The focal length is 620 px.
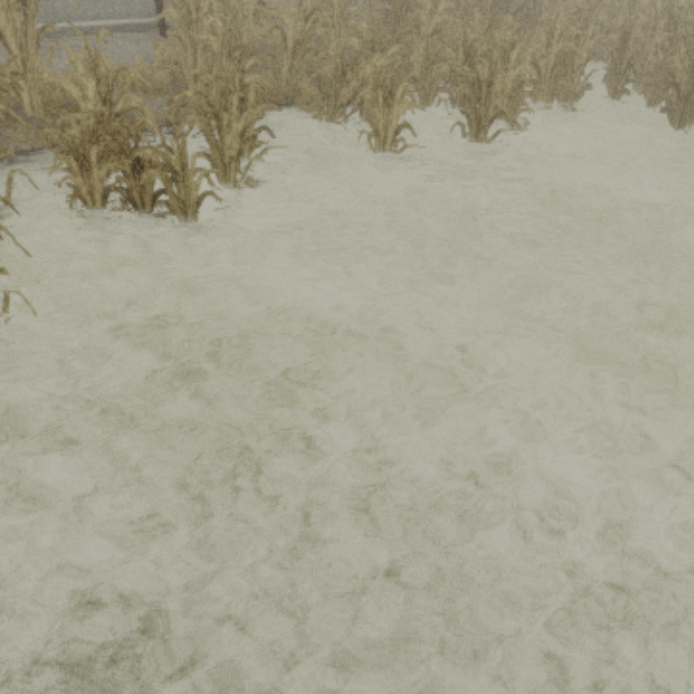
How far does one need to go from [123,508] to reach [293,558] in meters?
1.21

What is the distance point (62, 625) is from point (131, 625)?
369 millimetres

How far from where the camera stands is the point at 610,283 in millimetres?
7043

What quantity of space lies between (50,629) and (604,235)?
7.41 meters

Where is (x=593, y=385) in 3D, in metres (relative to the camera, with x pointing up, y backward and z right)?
(-0.36, -5.52, 2.34)

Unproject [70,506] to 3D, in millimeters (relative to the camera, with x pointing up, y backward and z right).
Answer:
(-1069, -4430, -1789)

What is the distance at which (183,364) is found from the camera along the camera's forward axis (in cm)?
564

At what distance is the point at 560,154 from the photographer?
33.5ft

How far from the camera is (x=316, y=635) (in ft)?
12.0

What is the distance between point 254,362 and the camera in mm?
5686

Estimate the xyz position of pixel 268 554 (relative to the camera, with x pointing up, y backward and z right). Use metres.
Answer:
(-1.36, -4.10, -0.49)

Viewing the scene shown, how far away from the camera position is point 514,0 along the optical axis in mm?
12519

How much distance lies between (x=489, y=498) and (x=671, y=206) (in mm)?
6492

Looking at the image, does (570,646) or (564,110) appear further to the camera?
(564,110)

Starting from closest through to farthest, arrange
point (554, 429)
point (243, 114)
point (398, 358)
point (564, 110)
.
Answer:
point (554, 429)
point (398, 358)
point (243, 114)
point (564, 110)

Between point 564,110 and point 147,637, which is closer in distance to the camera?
point 147,637

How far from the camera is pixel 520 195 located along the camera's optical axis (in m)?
9.00

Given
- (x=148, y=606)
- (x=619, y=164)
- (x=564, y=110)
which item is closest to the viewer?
(x=148, y=606)

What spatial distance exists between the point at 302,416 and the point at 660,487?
295cm

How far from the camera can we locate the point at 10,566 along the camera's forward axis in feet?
13.4

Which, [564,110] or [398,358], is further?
[564,110]

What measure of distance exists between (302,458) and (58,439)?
1.76 metres

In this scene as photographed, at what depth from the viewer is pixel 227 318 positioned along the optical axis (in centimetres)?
621
